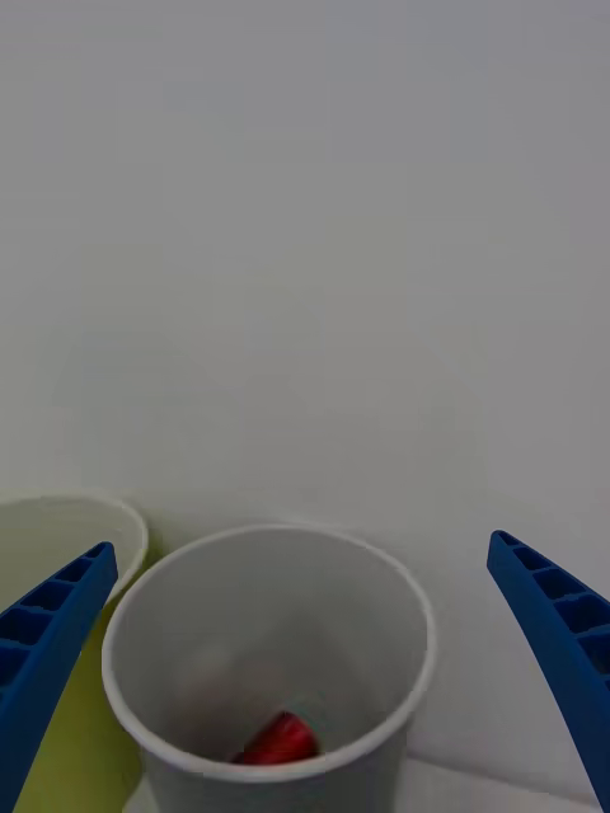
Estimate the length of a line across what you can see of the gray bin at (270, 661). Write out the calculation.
Real size ≈ 18.4 cm
Edge pixels: (102, 668), (433, 668)
Apparent size = 433 - 102 = 331 px
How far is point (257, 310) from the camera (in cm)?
37.0
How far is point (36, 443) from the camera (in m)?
0.472
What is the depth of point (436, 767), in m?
0.443
